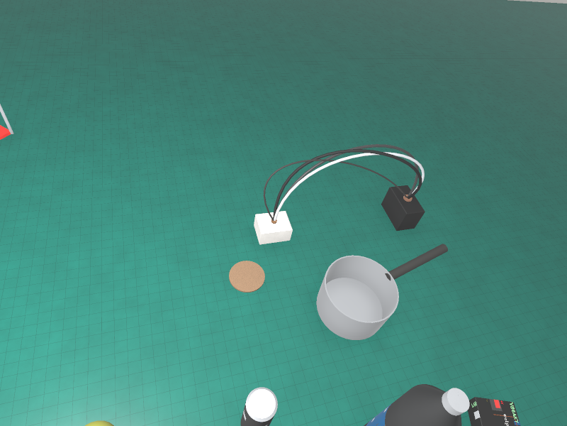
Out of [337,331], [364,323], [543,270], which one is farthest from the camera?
[543,270]

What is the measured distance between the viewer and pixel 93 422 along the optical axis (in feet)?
2.12

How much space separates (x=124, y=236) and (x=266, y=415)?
0.57 m

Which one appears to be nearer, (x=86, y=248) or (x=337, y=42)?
(x=86, y=248)

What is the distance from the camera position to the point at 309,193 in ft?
3.81

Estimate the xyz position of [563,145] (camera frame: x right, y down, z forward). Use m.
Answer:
(1.140, -0.276, 1.566)

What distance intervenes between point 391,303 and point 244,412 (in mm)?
411

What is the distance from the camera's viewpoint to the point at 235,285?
915 mm

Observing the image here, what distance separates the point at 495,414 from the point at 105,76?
1.53 m

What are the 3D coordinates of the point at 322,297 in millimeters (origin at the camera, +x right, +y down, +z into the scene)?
(87, 191, 866)

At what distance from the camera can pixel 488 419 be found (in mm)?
764

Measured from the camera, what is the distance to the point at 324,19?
2.03 meters

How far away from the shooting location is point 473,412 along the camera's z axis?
78.6cm

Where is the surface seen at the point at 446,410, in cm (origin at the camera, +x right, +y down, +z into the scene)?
(21.6, 26.1, 51.0)

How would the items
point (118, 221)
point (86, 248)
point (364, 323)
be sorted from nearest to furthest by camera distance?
point (364, 323)
point (86, 248)
point (118, 221)

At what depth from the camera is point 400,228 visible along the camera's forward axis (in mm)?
1106

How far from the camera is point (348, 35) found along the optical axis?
1.95 metres

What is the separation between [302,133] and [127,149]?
1.901 ft

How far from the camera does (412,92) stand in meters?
1.66

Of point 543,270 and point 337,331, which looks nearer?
point 337,331

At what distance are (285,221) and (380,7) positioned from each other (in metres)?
1.86

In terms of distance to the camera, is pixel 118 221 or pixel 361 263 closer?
pixel 361 263

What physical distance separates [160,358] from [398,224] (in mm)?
710
